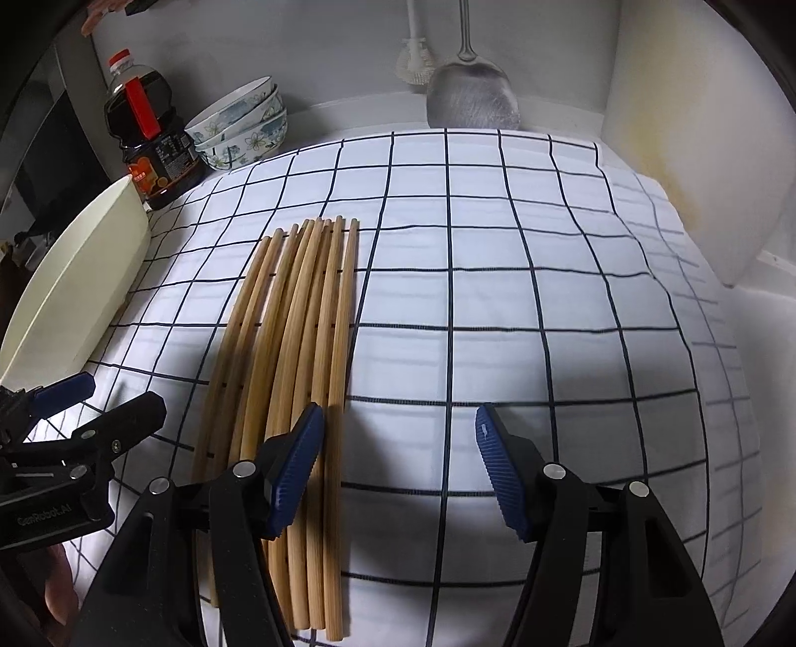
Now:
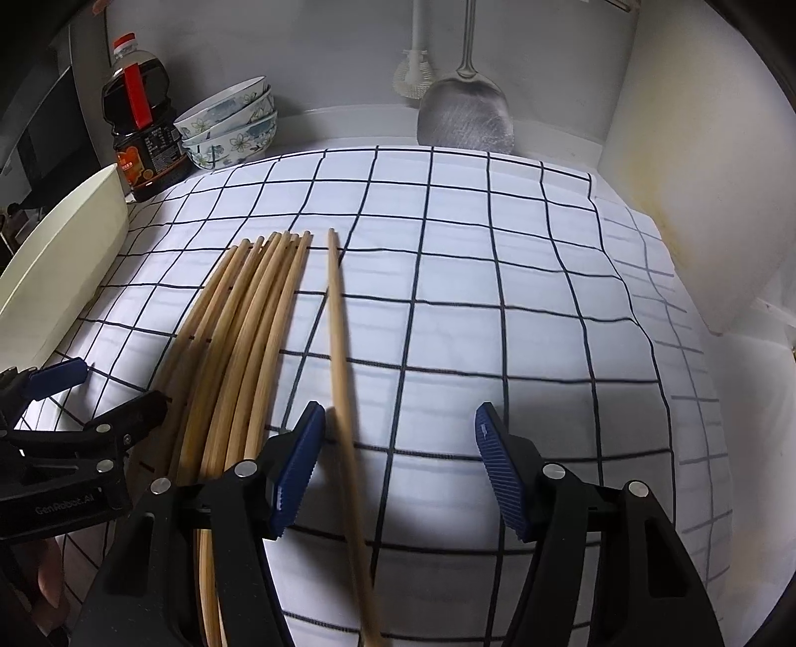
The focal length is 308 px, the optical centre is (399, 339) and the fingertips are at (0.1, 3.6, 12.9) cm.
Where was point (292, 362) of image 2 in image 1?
[345, 334]
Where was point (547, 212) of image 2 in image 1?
[560, 181]
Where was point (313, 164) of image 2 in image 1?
[332, 154]
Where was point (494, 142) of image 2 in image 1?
[502, 119]
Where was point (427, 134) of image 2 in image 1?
[437, 117]
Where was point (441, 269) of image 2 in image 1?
[471, 240]
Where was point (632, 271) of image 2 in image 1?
[644, 231]
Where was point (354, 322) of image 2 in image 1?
[399, 292]
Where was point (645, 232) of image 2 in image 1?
[653, 194]
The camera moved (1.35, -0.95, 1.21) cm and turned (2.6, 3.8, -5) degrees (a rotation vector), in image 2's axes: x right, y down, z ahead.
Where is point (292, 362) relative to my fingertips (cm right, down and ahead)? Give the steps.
In image 1: (345, 334)
Lens distortion: too large to triangulate
Depth ~ 14.1 cm
Right of the camera ~ -5.2 cm
Down from the camera ~ 1.1 cm
From the fingertips = (right, down, depth) - fingertips = (-5.2, 1.1, 14.1) - (0.1, 3.6, 12.9) = (-5.3, -2.5, 1.2) cm
Would the fingertips close on that exact spot? no
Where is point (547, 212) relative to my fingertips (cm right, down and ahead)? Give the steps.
In image 1: (560, 181)
Lens distortion: too large to triangulate
Depth ~ 20.5 cm
Right of the camera ~ 11.5 cm
Down from the camera ~ -10.0 cm
From the fingertips = (right, down, depth) - fingertips = (11.5, -10.0, 20.5) - (0.1, 3.6, 12.9) = (11.4, -13.6, 7.6) cm
Would the fingertips close on that exact spot? no
